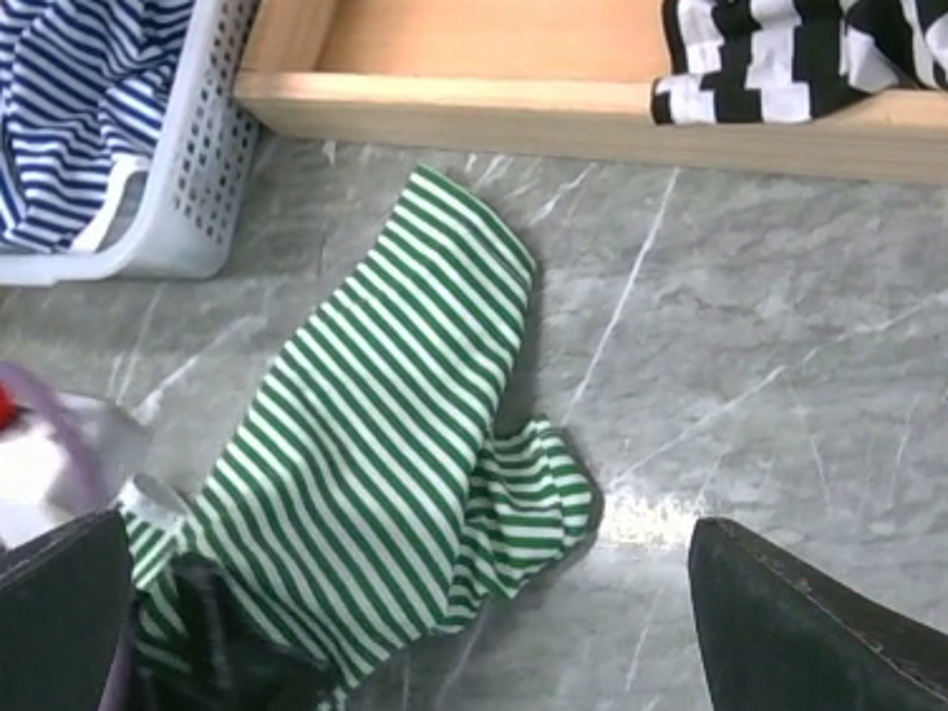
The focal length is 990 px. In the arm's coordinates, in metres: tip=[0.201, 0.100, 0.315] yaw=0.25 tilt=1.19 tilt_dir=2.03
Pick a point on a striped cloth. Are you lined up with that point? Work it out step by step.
Striped cloth: at (364, 510)
Going straight down, the gripper lands at: (769, 634)
Offset right in the picture ≈ -0.168 m
Offset up in the picture ≈ 0.056 m
Picture right, in the arm's axes = (cos(yaw), sin(yaw)) = (cos(0.25), sin(0.25)) = (0.969, 0.247)
Picture up, in the arm's axes = (-sin(yaw), cos(yaw)) = (-0.247, 0.969)
Move = offset right * picture right + offset up * picture up = -0.168 * (0.969, 0.247) + 0.056 * (-0.247, 0.969) = (-0.177, 0.013) m
Goal = tip + move = (0.201, 0.100) + (-0.177, 0.013) = (0.024, 0.113) m
Distance to move = sqrt((-0.177)^2 + 0.013^2) = 0.177 m
Lined up (within 0.02 m)? 0.177 >= 0.02, so no
